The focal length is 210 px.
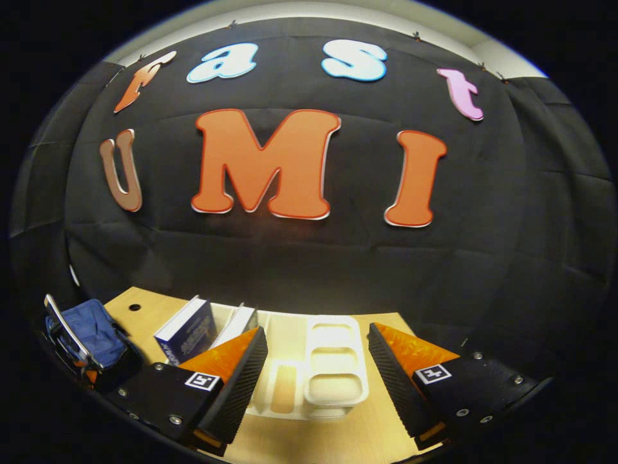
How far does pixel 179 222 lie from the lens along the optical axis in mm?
502

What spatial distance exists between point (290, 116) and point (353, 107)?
0.520 ft

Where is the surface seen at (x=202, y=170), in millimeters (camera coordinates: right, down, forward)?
(-268, -177, 453)

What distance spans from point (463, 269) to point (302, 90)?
0.791m

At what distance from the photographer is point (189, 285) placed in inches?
23.43

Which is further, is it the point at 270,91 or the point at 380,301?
the point at 380,301

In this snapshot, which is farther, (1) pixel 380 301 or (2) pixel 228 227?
(1) pixel 380 301

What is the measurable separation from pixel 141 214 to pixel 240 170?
14.54 inches

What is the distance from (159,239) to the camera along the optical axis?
0.524 metres

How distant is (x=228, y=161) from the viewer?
1.472 feet

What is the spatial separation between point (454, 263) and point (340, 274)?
0.394 meters

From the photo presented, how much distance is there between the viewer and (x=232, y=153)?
17.43 inches

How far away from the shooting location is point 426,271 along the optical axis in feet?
1.878

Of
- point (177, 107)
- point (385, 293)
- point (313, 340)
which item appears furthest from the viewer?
point (385, 293)

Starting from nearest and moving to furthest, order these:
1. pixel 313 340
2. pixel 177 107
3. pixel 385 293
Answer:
pixel 313 340 < pixel 177 107 < pixel 385 293

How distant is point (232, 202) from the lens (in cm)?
48.7

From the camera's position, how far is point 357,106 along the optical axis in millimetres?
416

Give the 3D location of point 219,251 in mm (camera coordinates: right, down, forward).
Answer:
(-252, 62, 546)

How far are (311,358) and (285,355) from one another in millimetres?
154

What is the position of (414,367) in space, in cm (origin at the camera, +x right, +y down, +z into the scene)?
(5.3, 7.6, 7.3)

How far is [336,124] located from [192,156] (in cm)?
37.1

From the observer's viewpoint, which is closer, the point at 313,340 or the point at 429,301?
the point at 313,340

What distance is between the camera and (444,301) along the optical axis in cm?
61.5
